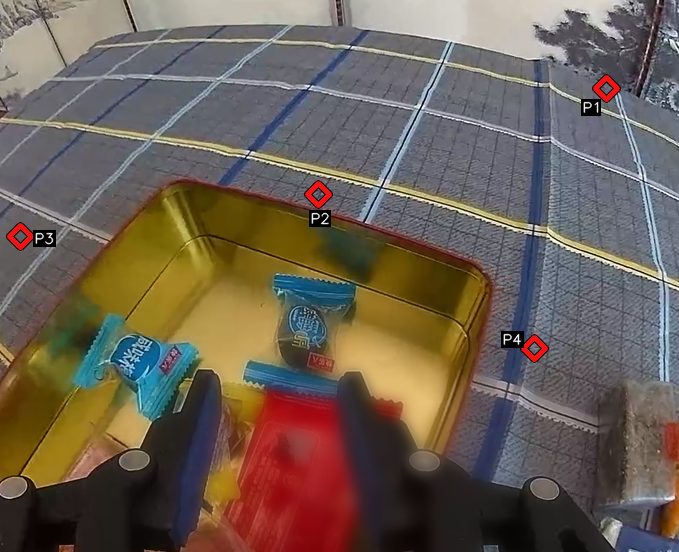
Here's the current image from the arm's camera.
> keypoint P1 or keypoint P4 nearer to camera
Keypoint P4
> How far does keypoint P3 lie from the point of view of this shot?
Approx. 0.263 metres
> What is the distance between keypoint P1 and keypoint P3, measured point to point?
Approx. 0.614 metres
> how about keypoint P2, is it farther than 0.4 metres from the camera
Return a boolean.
False
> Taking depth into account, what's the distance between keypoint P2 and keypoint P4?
Approx. 0.163 metres
